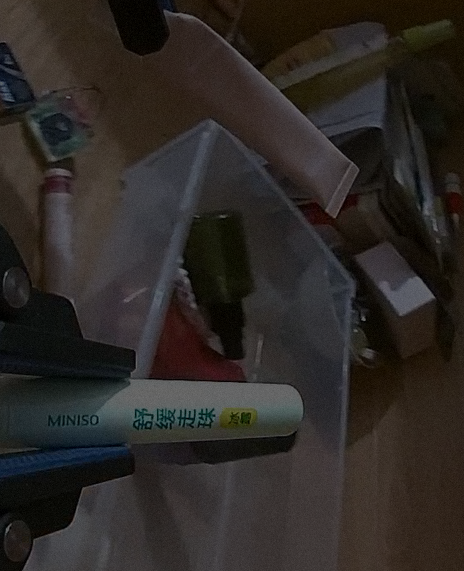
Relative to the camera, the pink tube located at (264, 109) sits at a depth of 22.3 cm.
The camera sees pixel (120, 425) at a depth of 11.1 cm.
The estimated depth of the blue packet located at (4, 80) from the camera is 26.1 cm.
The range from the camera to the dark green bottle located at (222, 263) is 31.1 cm.
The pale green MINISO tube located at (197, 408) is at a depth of 12.4 cm.
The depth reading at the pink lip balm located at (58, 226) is 25.8 cm.
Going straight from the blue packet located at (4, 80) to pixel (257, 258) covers 20.4 cm.
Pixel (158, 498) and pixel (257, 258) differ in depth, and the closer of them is pixel (158, 498).
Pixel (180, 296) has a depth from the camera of 31.0 cm.
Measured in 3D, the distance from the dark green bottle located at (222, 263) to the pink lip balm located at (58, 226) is 10.0 cm.
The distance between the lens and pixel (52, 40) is 31.5 cm.
